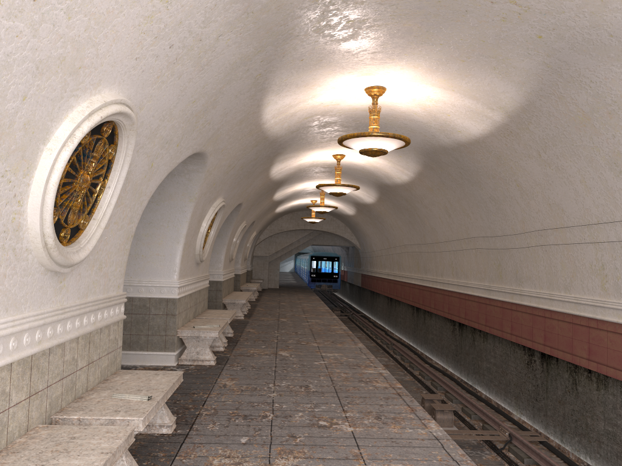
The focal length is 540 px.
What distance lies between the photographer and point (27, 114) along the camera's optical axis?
105 inches

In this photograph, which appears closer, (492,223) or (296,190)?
(492,223)

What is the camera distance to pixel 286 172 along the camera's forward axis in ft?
43.0

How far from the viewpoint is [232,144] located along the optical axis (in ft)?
24.3

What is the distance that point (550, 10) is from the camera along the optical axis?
4.67m

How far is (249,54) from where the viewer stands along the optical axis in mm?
4934

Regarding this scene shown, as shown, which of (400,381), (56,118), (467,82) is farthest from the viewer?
(400,381)

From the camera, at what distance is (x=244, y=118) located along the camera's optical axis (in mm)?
6726

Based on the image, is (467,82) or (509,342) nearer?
(467,82)

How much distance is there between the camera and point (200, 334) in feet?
26.0

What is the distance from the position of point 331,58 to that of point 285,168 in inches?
256

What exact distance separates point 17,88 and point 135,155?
193cm

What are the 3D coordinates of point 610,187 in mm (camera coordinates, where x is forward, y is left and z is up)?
(6168, -3432, 525)

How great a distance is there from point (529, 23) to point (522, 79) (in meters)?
1.07

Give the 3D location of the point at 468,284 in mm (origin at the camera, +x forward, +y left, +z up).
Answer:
(11663, -3413, -1111)

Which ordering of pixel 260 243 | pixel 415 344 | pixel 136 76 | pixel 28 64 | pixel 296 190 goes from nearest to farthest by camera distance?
pixel 28 64 → pixel 136 76 → pixel 415 344 → pixel 296 190 → pixel 260 243

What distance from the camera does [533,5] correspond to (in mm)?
4695

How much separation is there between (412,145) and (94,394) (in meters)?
7.44

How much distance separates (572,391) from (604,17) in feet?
17.4

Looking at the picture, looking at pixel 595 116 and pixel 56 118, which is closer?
pixel 56 118

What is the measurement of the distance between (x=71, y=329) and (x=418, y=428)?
3318mm

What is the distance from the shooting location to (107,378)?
15.4 feet

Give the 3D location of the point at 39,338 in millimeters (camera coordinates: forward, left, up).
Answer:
(3370, 1700, -663)
